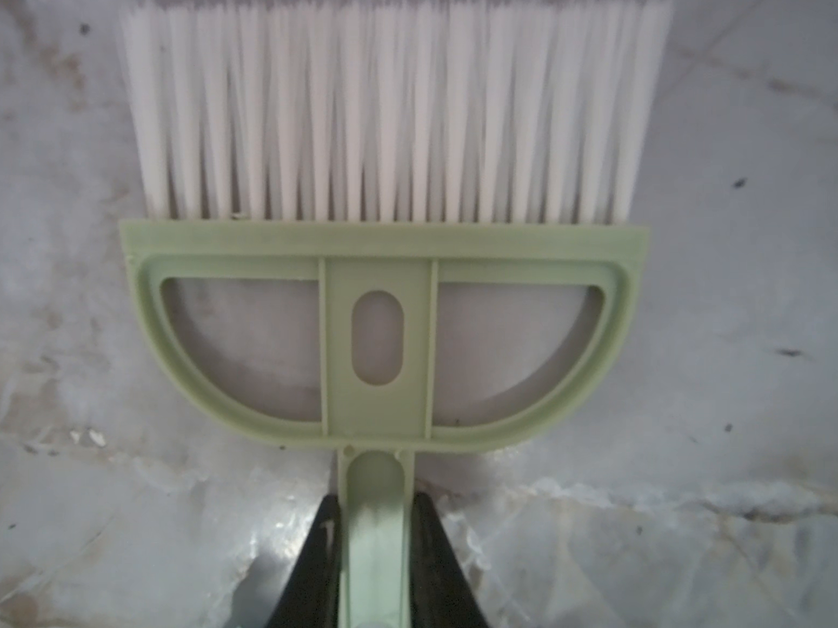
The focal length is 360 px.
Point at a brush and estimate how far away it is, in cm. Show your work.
Pixel: (379, 332)
Endpoints: (140, 316), (631, 315)
Span in pixels = √((631 − 140)² + (316 − 315)²) = 491 px
Physical span ≈ 10.9 cm
Depth = focal length × physical span / span in pixels = 360 × 10.9 / 491 = 8.0 cm
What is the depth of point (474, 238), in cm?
7.4
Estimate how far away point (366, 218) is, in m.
0.078
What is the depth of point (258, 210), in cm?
7.8
